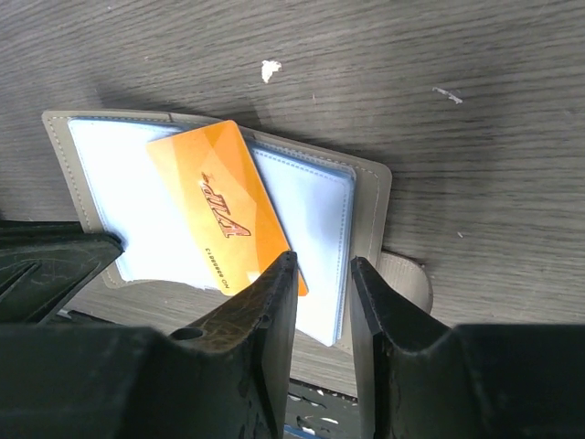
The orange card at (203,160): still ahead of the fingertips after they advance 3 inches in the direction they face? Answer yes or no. No.
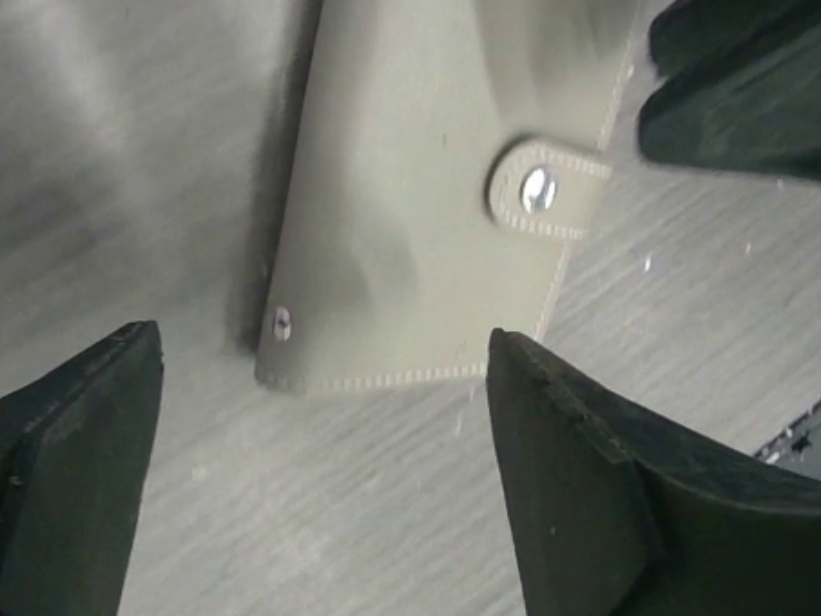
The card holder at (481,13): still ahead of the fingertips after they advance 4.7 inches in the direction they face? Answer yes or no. No.
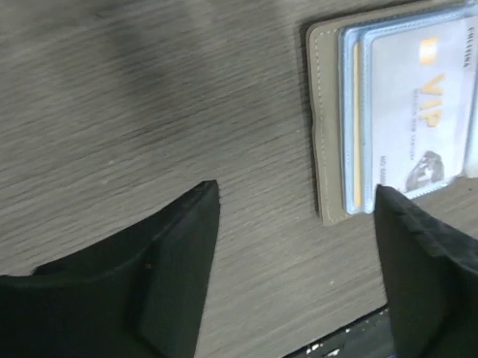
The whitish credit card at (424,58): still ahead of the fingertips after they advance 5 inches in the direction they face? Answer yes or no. No.
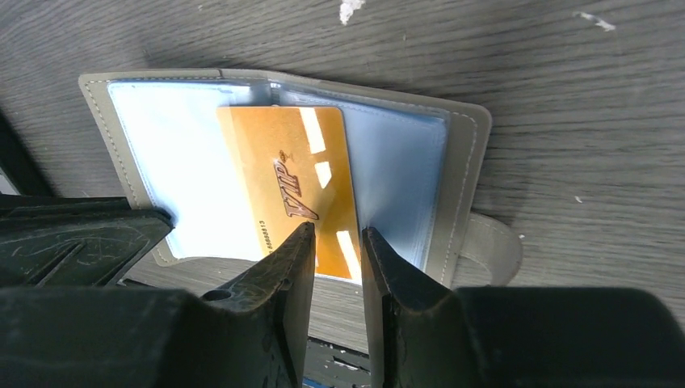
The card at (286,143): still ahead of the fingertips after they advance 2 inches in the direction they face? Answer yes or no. No.
